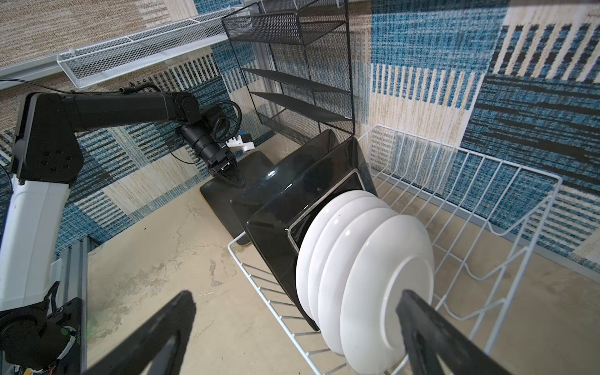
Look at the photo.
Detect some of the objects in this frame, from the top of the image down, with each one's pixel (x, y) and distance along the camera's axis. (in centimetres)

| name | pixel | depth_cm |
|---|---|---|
| white wire dish rack | [86, 66] | 47.3 |
| white wire dish rack | [484, 217] | 44.4 |
| white plate | [336, 225] | 27.1 |
| white plate | [312, 234] | 27.5 |
| white plate | [397, 256] | 25.2 |
| white plate | [342, 257] | 24.7 |

